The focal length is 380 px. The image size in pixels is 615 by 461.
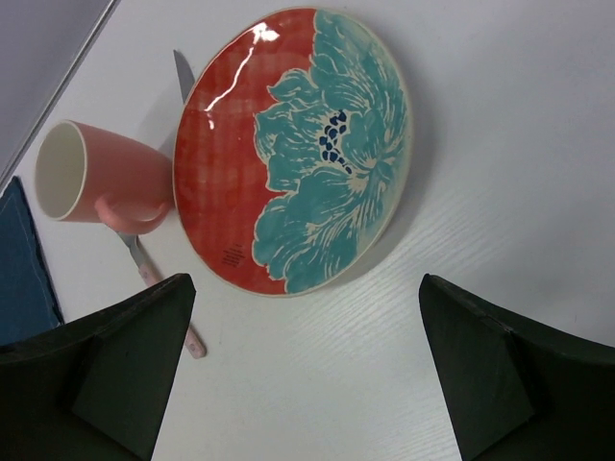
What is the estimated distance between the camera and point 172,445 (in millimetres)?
360

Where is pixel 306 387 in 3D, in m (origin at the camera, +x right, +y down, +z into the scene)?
(0.001, 0.121, 0.287)

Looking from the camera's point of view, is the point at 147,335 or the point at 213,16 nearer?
the point at 147,335

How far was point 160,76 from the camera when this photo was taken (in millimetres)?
398

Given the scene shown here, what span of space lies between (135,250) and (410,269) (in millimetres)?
289

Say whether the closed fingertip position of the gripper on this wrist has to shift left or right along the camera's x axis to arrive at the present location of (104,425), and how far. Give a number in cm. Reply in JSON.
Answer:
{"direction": "left", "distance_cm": 4.6}

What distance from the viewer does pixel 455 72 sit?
0.241 m

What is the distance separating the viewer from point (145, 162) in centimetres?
32.9

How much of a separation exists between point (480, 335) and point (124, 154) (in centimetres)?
30.3

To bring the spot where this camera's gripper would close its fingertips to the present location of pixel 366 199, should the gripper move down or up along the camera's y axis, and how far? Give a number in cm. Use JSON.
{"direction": "up", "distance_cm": 4.0}

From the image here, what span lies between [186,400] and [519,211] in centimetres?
32.1

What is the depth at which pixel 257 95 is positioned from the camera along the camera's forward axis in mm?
310

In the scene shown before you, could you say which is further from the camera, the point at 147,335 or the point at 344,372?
the point at 344,372

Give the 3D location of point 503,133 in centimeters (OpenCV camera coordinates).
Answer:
(11.9, -5.7, 22.5)

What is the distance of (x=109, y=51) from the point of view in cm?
45.3

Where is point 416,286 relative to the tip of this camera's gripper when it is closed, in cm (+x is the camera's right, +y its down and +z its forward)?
(7.3, 1.7, 9.8)

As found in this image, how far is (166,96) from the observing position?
39.1 centimetres

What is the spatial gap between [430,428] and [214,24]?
15.08 inches

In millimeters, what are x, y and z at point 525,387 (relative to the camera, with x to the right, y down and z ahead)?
(45, 32, 76)

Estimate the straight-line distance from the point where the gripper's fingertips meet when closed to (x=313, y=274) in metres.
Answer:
0.114

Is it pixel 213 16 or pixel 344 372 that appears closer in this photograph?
pixel 344 372

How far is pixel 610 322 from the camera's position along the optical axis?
0.194 metres

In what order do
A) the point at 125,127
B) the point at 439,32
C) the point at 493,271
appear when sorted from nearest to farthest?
the point at 493,271 → the point at 439,32 → the point at 125,127

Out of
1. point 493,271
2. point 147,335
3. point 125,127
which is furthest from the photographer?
point 125,127

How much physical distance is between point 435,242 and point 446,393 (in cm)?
13.5

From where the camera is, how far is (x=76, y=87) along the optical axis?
1.604ft

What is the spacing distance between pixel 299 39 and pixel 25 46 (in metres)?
0.406
